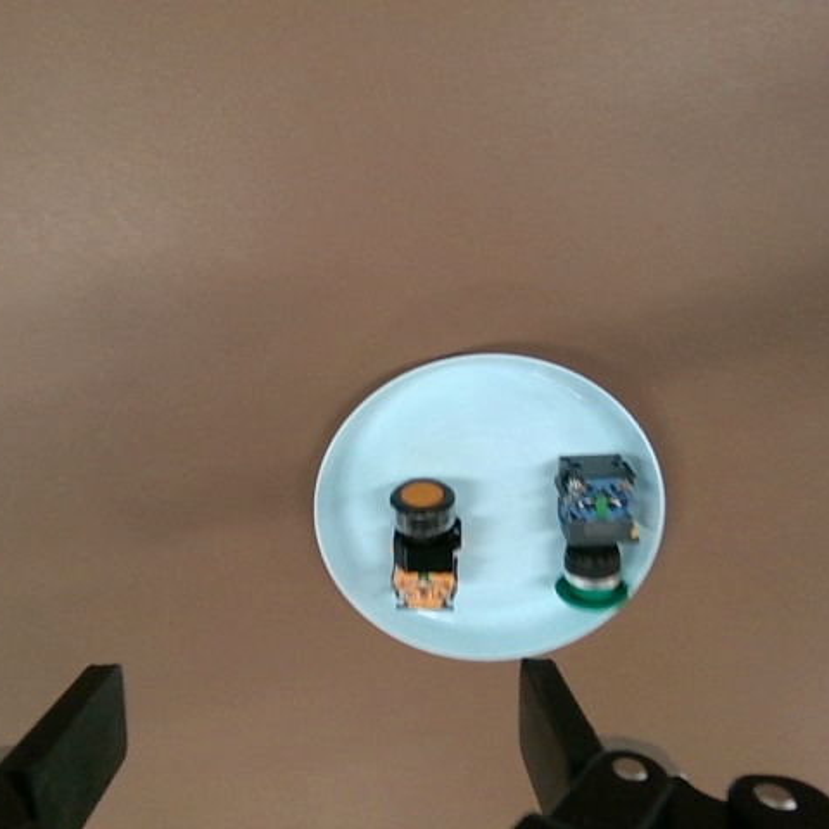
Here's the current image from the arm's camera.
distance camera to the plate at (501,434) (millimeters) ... 353
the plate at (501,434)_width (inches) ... 7.2
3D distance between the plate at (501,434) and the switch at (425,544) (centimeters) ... 7.0
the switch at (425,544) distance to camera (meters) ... 0.350
